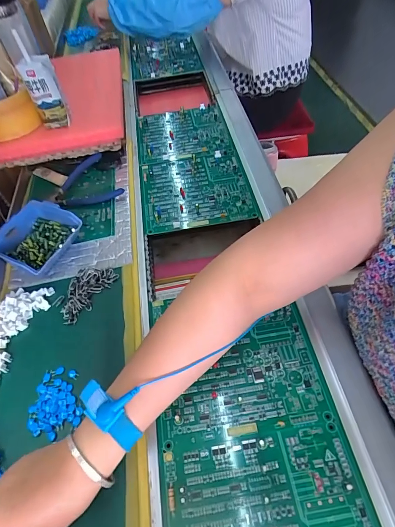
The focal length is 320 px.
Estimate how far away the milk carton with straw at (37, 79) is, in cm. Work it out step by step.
Edge pixels: (13, 28), (62, 127)
Physical size: about 18.5 cm
Size in the image = sqrt((62 - 13)^2 + (127 - 28)^2) = 110 px
Distance = focal length * physical size / size in the image = 320 * 18.5 / 110 = 53.8 cm
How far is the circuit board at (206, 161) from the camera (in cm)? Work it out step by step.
Edge pixels: (181, 110), (200, 227)
Physical size: about 22.6 cm
Size in the image = sqrt((200 - 181)^2 + (227 - 110)^2) = 119 px
Distance = focal length * physical size / size in the image = 320 * 22.6 / 119 = 60.8 cm
